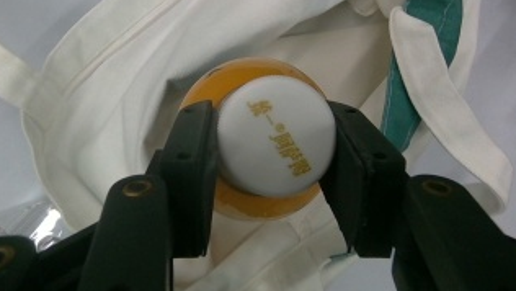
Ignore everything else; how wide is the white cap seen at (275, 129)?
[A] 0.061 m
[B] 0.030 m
[B]
